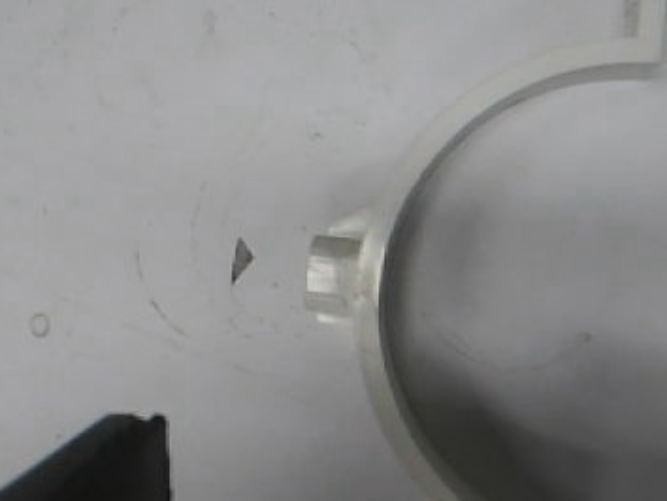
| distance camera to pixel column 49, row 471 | 10 centimeters |
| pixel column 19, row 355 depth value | 23 centimeters |
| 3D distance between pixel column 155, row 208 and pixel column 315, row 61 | 5 centimeters |
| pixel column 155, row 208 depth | 23 centimeters |
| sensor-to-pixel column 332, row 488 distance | 22 centimeters |
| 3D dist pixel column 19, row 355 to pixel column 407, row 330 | 9 centimeters |
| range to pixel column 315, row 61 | 23 centimeters |
